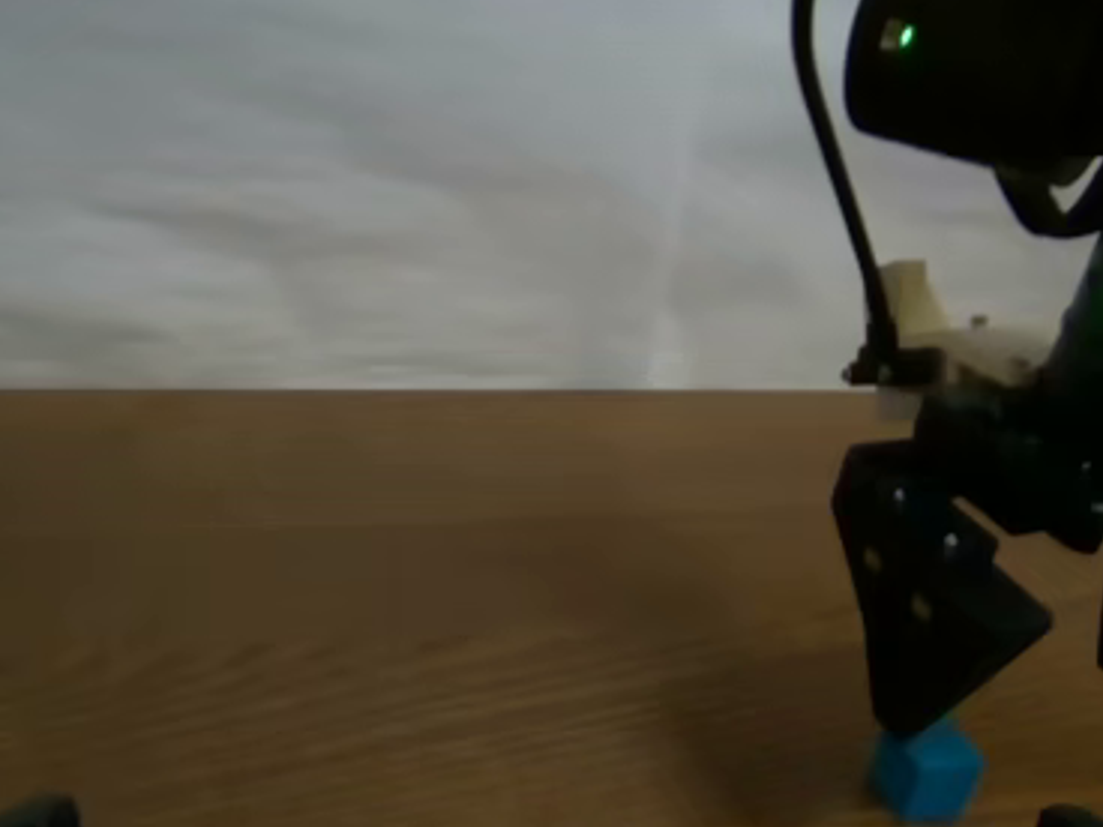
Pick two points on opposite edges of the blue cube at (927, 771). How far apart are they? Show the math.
True size ≈ 3.7 cm
Endpoints: (873, 771), (981, 771)
Size in pixels = 981 − 873 = 108 px
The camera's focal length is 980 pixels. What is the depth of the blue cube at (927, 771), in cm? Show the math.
Distance from the camera = focal length × true size ÷ size in pixels = 980 × 3.7 ÷ 108 = 33.6 cm
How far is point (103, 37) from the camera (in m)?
0.505
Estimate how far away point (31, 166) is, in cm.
52.6
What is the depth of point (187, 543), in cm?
46.1
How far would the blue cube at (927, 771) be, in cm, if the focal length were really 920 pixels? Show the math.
Distance from the camera = focal length × true size ÷ size in pixels = 920 × 3.7 ÷ 108 = 31.5 cm
